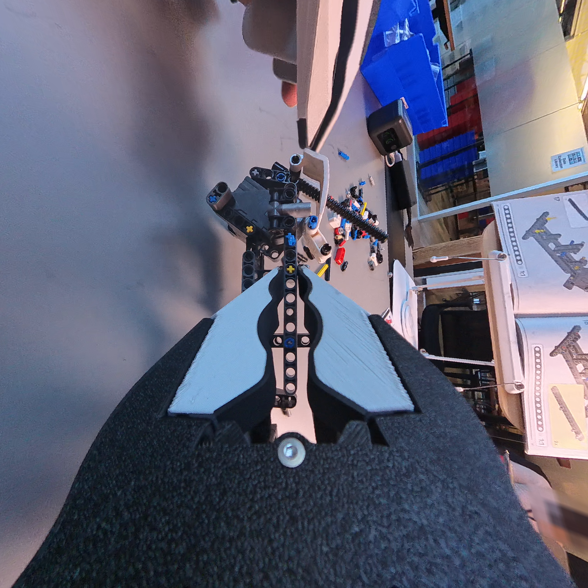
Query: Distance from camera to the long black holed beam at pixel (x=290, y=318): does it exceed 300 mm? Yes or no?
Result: No
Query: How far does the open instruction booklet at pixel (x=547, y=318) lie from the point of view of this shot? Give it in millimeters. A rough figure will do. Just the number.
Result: 359
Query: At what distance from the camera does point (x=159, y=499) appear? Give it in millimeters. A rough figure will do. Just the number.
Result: 45
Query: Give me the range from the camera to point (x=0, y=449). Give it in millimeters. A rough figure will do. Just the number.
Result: 94
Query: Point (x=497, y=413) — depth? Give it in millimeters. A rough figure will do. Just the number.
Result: 2122
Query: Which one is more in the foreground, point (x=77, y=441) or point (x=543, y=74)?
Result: point (x=77, y=441)
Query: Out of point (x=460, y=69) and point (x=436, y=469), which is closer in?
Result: point (x=436, y=469)
